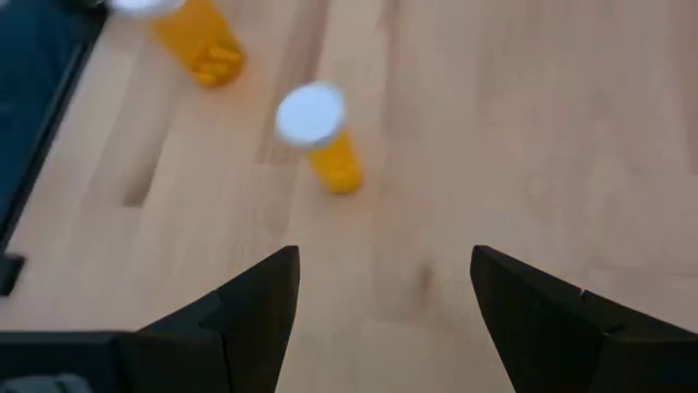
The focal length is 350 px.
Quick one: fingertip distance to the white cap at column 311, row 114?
roughly 6.1 cm
